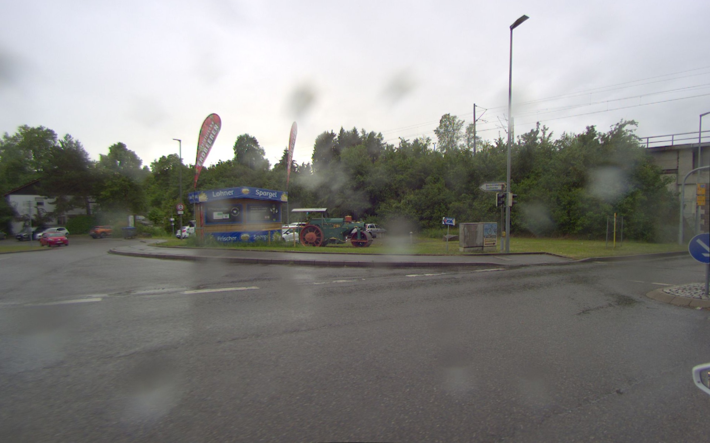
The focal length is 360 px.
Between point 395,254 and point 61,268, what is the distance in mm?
10400

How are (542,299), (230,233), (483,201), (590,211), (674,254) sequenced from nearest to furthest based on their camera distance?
(542,299), (674,254), (230,233), (590,211), (483,201)

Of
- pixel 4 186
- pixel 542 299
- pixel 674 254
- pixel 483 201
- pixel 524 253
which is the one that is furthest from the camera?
pixel 4 186

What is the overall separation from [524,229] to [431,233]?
8211 mm

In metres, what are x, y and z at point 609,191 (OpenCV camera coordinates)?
(20.01, -2.53, 28.94)

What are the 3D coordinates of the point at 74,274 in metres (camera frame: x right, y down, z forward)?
(-7.21, 1.24, 9.26)

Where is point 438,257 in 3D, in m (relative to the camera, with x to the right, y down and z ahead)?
(2.98, 1.20, 13.48)

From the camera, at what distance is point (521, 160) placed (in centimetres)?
3666

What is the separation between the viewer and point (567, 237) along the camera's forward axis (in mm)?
29362

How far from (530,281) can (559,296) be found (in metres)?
1.86

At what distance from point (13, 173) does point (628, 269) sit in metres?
105

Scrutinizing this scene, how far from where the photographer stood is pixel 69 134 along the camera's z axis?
5620 centimetres

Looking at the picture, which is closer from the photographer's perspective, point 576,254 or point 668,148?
point 576,254

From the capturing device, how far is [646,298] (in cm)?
780

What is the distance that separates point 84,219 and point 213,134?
50482mm

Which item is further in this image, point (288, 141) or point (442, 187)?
point (442, 187)

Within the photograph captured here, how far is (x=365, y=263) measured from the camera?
1251 cm

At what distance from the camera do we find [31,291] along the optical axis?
729cm

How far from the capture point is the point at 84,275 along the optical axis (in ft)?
30.5

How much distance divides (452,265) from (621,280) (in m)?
5.65

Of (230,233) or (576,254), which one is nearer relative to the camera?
(576,254)

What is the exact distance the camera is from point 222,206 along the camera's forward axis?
1815 cm

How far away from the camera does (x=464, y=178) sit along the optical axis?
36.9 meters
